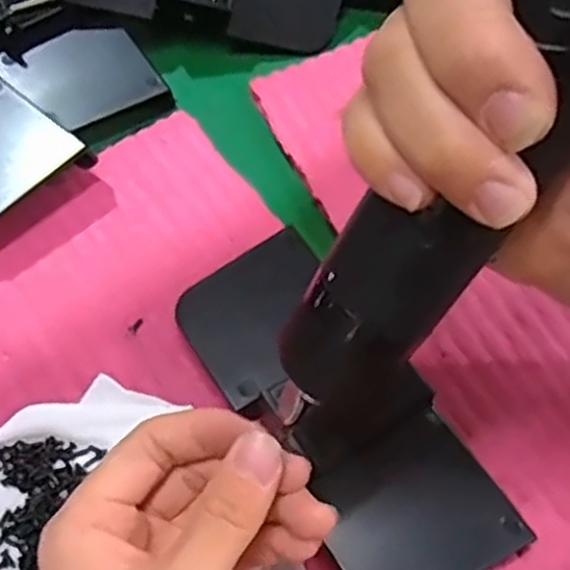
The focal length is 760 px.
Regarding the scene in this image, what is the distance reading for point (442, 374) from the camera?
339mm

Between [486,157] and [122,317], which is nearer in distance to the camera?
[486,157]

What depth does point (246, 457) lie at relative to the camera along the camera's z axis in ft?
0.757

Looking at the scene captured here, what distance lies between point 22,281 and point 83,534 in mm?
159

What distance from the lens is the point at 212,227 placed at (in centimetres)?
36.9

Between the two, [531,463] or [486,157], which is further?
[531,463]

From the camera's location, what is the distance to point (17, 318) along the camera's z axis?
34.5cm

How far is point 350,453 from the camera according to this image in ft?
0.979

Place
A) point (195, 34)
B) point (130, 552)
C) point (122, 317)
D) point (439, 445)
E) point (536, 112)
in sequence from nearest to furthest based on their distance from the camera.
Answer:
point (536, 112)
point (130, 552)
point (439, 445)
point (122, 317)
point (195, 34)

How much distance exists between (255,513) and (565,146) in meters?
0.134

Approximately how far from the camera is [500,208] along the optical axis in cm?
16.1

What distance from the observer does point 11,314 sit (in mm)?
346

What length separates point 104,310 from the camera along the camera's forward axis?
13.71 inches

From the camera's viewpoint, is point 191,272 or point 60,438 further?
point 191,272

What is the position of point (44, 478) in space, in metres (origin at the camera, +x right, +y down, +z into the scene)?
(-0.098, 0.079, 0.303)

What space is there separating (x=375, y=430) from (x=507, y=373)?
76 millimetres

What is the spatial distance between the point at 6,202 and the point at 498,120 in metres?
0.259

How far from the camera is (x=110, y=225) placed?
0.368 metres

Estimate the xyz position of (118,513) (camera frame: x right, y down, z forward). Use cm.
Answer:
(-5.3, 7.3, 23.9)

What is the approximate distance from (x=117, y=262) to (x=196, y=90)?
117 millimetres

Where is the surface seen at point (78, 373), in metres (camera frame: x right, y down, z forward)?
(-0.092, 0.039, 0.333)

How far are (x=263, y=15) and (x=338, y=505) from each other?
0.273m

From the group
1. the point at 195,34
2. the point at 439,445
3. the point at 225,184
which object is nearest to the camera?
the point at 439,445
